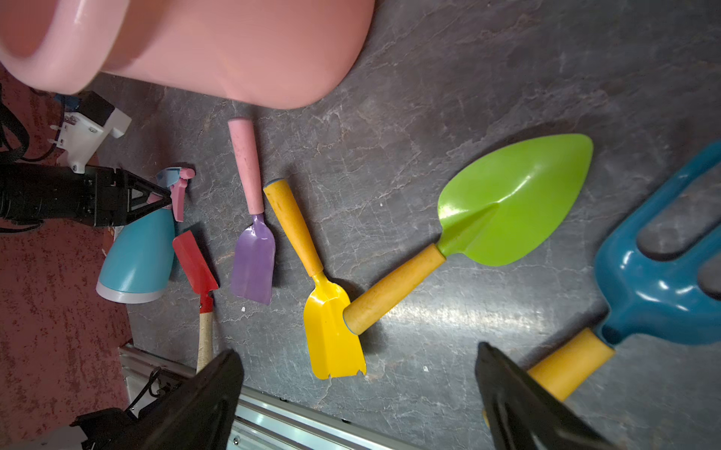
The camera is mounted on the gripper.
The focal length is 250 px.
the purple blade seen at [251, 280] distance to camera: 32.0 cm
